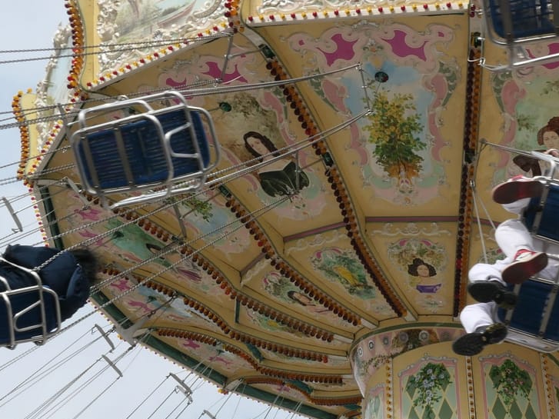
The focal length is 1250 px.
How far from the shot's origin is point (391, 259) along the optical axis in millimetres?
12745

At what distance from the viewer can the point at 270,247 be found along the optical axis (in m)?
12.7

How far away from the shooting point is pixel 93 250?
13.3 metres

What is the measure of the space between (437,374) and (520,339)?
458 centimetres

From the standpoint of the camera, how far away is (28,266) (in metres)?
10.4

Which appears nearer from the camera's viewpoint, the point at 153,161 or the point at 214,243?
the point at 153,161

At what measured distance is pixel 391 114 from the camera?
36.3 feet

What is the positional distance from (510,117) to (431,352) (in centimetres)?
338

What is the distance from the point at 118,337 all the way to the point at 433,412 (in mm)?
3859

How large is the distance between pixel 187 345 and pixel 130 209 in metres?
2.98

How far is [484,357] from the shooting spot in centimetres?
1308

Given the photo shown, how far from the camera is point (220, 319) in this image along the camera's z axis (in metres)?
14.0

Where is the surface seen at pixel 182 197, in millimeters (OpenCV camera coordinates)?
(-906, -113, 11980)

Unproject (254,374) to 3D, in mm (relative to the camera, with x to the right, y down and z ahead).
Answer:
(-309, 2016, 15376)

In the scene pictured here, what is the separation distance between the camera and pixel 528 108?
10.7 m

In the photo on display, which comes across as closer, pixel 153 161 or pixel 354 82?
pixel 153 161

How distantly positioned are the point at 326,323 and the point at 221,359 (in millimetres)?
1797

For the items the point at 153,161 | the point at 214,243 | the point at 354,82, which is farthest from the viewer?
the point at 214,243

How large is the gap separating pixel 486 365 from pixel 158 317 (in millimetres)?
3768

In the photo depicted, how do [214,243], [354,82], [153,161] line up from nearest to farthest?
1. [153,161]
2. [354,82]
3. [214,243]

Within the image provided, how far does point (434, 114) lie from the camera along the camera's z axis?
433 inches

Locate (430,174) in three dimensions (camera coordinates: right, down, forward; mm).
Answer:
(1411, -327, 11686)
